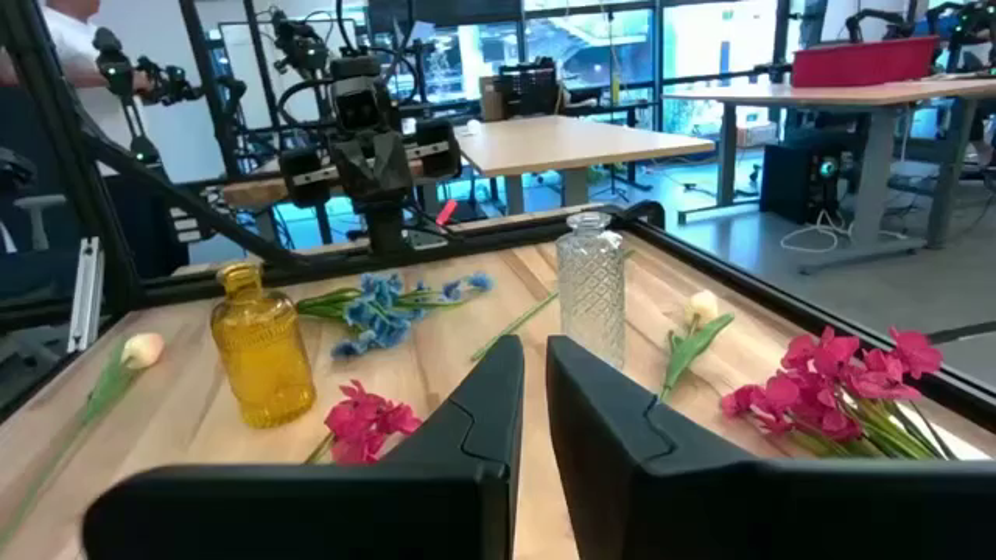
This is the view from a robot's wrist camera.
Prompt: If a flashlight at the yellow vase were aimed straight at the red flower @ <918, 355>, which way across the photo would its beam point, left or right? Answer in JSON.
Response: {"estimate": "right"}

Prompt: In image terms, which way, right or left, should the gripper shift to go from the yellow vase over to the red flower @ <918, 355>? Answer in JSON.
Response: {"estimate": "right"}

